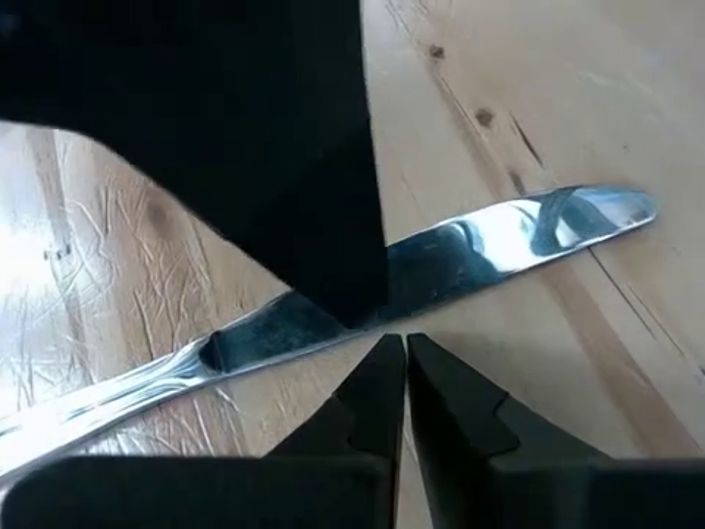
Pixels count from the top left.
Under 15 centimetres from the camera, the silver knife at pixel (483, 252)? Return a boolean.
True
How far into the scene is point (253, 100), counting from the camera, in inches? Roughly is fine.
3 inches
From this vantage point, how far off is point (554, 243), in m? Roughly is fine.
0.11 metres
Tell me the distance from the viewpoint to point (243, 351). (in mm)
129 millimetres
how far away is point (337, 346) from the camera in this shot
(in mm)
125 millimetres
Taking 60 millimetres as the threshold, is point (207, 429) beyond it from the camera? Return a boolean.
True
